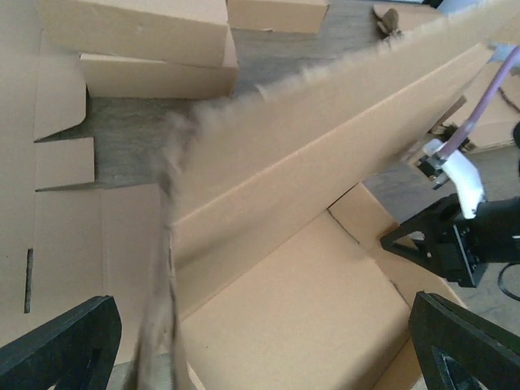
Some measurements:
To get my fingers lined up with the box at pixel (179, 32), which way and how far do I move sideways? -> 8.9 centimetres to the left, roughly.
